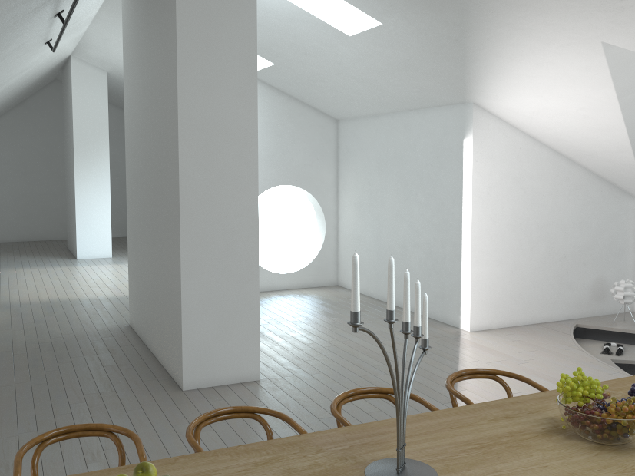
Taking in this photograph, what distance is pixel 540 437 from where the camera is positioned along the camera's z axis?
2851 millimetres

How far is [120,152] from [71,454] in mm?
14410

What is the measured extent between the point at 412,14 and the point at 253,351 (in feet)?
10.9

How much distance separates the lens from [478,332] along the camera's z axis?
311 inches

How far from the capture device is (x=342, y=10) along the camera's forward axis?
7.00m

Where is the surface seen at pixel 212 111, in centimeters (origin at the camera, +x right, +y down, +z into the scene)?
(-89, -107, 570)

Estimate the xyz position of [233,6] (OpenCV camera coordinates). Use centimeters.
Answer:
(-72, -196, 569)

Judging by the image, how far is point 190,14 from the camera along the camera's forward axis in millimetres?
5545

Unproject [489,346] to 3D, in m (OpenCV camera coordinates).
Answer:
(1.81, 1.14, 7.28)

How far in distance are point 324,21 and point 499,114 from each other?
2287mm

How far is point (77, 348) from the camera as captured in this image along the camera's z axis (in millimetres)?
7137

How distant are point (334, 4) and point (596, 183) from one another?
13.2ft

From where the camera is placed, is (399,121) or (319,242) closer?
(399,121)

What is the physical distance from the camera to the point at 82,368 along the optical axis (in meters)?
6.46

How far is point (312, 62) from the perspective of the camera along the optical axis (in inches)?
328

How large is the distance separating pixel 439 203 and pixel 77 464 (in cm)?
530

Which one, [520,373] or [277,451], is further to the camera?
[520,373]

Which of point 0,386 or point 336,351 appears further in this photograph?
point 336,351

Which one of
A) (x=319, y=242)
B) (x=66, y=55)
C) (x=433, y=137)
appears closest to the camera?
(x=433, y=137)

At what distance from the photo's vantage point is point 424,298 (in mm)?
2715

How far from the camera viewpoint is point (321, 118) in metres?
10.5

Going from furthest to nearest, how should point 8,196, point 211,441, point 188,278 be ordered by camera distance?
point 8,196 → point 188,278 → point 211,441

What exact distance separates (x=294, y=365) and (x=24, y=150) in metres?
13.1
